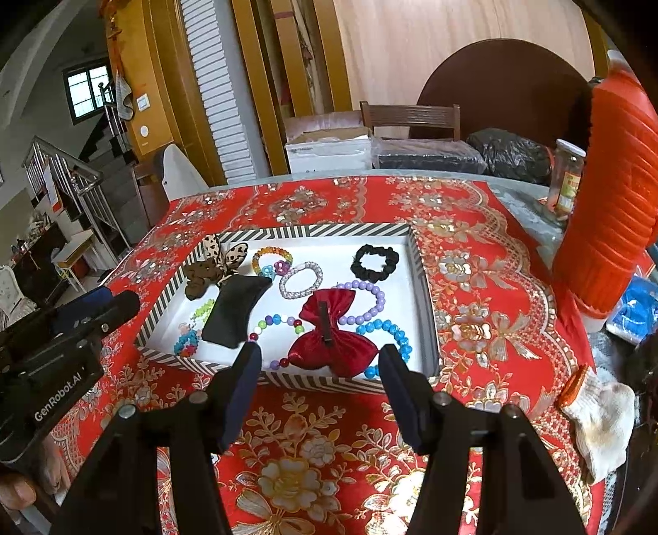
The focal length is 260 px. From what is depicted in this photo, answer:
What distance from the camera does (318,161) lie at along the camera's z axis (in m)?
0.714

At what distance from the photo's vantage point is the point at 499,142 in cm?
61.2

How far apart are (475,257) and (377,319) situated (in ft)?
0.623

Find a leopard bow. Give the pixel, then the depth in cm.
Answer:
(213,264), 33.9 cm

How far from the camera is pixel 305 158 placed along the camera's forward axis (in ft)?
2.350

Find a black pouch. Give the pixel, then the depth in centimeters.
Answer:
(236, 308), 26.5 centimeters

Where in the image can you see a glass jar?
[569,181]

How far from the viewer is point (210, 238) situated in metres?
0.376

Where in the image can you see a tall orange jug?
[615,194]

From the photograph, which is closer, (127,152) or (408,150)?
(408,150)

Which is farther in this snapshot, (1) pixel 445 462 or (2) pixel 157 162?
(2) pixel 157 162

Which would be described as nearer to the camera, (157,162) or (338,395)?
(338,395)

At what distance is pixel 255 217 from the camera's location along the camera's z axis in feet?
1.643

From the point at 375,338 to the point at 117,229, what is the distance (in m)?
2.558

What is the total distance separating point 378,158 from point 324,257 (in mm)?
439

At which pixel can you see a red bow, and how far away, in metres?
[331, 331], 0.236 metres

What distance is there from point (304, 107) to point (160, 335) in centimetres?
104.5

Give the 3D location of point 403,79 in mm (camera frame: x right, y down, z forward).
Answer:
(337, -842, 866)

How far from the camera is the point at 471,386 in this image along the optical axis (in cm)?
19.1

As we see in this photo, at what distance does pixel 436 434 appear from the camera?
0.061 meters

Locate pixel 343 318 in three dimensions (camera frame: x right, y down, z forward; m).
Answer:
(0.015, 0.054, 0.266)

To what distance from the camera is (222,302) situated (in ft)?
0.871

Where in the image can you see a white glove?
(598, 418)
